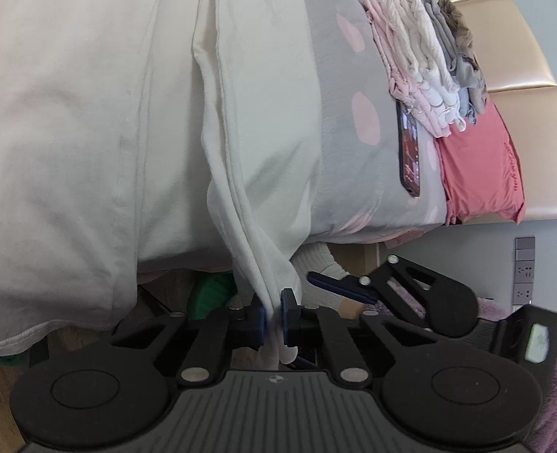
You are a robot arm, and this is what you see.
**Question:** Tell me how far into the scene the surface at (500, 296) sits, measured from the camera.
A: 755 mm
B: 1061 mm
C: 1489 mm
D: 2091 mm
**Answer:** A

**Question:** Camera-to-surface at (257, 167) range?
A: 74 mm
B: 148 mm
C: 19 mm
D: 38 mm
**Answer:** B

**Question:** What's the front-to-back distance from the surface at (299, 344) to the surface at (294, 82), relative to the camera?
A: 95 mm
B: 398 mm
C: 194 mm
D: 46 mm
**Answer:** A

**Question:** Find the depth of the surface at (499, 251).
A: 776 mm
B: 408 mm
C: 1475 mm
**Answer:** A

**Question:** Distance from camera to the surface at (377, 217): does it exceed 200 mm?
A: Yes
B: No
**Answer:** A

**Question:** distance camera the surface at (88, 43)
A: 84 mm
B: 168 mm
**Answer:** A

